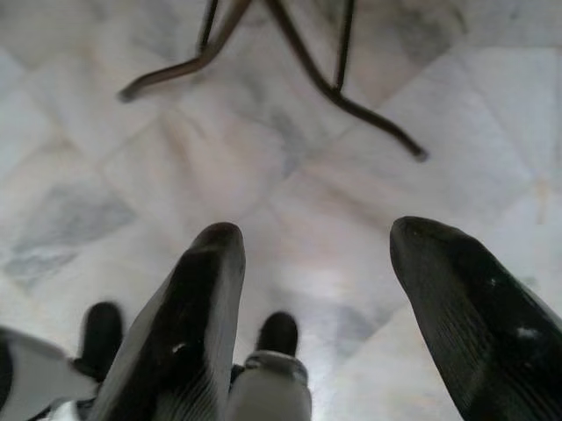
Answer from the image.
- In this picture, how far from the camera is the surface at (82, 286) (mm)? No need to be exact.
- approx. 657 mm
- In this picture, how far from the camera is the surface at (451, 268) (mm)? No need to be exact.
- approx. 70 mm
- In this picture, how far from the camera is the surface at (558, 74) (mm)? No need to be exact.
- approx. 835 mm
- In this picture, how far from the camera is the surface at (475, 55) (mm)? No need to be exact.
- approx. 844 mm
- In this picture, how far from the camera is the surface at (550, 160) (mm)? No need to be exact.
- approx. 741 mm
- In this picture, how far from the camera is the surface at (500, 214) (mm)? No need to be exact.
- approx. 689 mm
